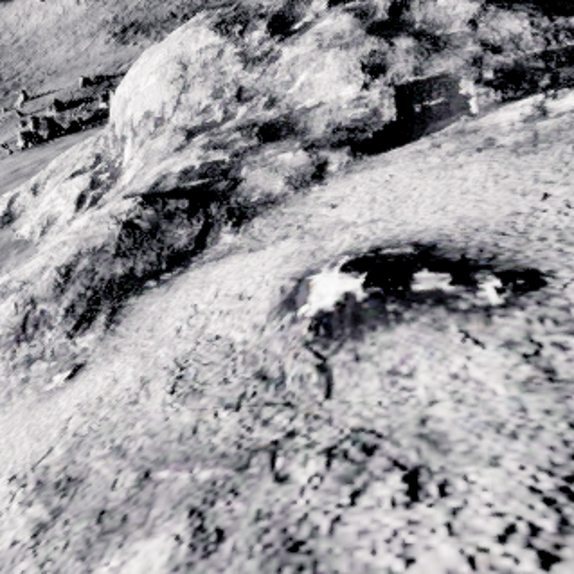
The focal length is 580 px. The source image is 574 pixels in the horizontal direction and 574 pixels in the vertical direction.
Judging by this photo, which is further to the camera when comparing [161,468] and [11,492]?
[11,492]

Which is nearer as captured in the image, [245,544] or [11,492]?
[245,544]

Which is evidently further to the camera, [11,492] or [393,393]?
[11,492]

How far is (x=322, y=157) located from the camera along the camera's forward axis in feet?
14.3

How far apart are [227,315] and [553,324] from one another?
1.27 metres

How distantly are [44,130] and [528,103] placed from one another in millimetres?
37128

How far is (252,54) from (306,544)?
19.1ft

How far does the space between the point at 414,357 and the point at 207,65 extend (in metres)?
5.41

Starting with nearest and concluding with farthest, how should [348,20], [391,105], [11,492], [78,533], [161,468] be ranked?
[78,533] → [161,468] → [11,492] → [391,105] → [348,20]

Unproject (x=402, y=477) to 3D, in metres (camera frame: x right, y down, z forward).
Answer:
(0.28, 0.48, 1.49)

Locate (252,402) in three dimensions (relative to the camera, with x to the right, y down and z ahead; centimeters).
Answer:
(-13, 40, 199)

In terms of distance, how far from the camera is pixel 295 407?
1.89 metres

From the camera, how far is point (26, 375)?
120 inches

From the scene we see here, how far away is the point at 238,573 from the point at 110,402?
118 centimetres

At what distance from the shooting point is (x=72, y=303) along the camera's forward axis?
351 centimetres

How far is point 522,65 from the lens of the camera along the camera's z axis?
482 cm

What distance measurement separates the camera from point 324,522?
1.41 m

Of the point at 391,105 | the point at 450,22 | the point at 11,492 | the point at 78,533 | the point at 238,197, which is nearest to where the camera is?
the point at 78,533

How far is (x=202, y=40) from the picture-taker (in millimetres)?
6669

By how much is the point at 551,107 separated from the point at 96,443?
322 cm

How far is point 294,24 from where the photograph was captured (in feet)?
21.2

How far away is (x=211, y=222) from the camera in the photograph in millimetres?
3981

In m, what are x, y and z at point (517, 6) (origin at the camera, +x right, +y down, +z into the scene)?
(1.92, -2.40, 5.51)
